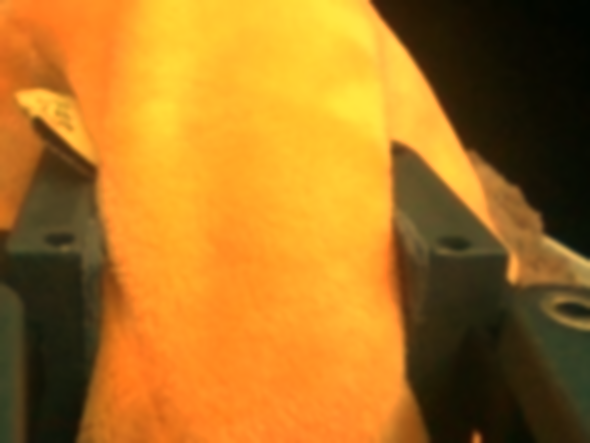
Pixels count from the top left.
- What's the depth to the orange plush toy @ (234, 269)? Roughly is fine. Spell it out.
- eight centimetres
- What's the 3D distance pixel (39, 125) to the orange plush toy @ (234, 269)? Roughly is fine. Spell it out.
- three centimetres
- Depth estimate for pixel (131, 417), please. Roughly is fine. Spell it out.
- seven centimetres
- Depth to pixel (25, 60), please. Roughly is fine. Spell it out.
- ten centimetres
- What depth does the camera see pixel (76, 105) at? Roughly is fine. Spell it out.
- nine centimetres
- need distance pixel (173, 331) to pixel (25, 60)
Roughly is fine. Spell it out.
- five centimetres
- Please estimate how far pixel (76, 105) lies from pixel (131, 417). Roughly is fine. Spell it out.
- four centimetres
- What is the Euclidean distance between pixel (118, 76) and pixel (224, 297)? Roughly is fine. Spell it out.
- three centimetres
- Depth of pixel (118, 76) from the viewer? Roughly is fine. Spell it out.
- nine centimetres
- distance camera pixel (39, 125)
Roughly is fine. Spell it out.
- nine centimetres
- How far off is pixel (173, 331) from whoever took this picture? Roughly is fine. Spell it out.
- eight centimetres
